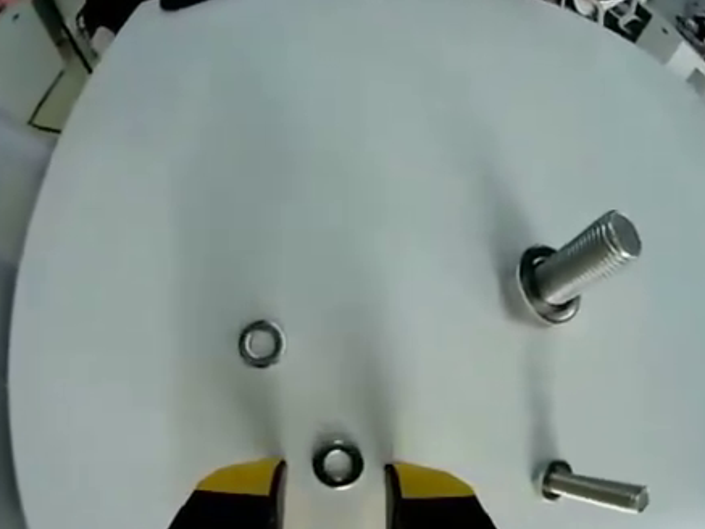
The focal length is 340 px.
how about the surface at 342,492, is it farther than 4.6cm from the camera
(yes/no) Yes.
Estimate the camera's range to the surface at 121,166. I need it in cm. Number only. 16.5
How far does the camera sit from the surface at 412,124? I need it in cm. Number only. 18.5
